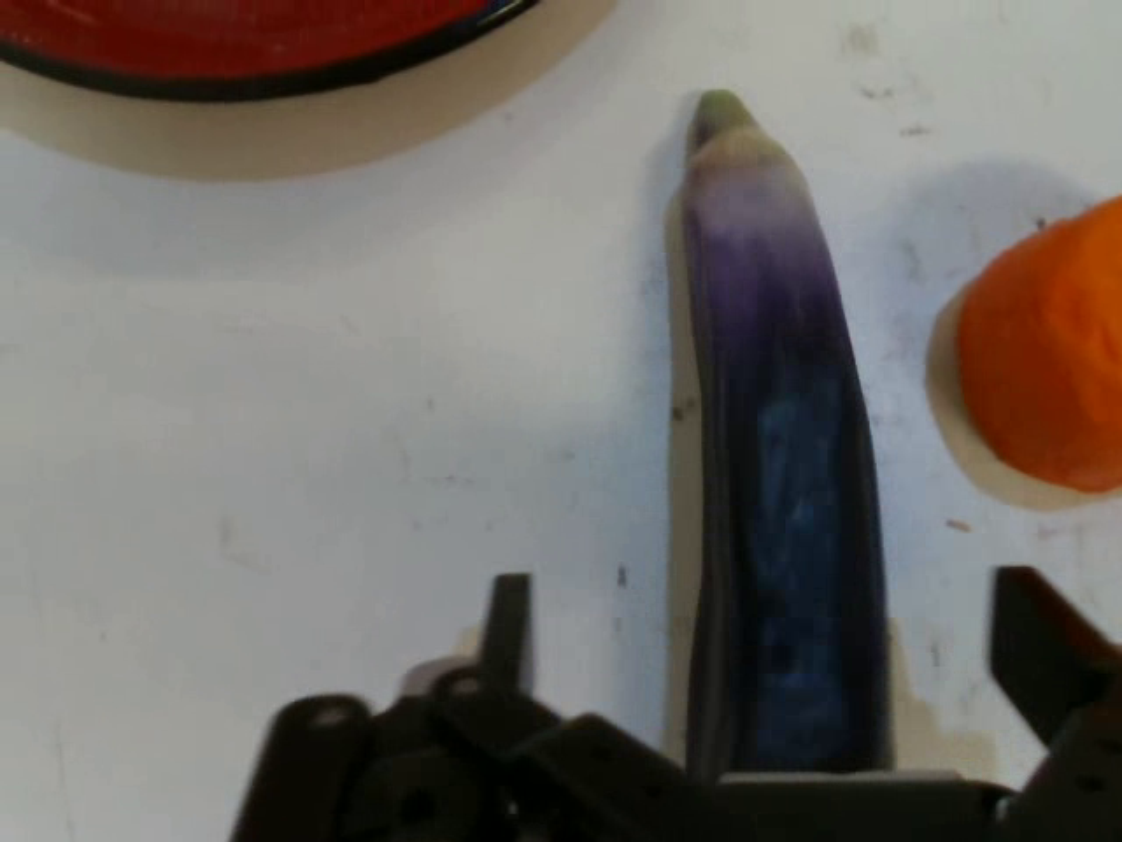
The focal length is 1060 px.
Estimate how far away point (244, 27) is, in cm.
26.6
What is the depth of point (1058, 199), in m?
0.253
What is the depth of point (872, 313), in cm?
25.2
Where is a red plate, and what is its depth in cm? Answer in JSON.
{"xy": [149, 48], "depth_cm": 25.1}
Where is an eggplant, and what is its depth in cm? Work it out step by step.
Pixel: (789, 662)
Opposite edges: (704, 435), (870, 434)
Size in pixels = sqrt((870 - 704)^2 + (435 - 434)^2) = 166 px
Real size: about 3.5 cm
Distance from the camera = focal length * real size / size in pixels = 1060 * 3.5 / 166 = 22.3 cm
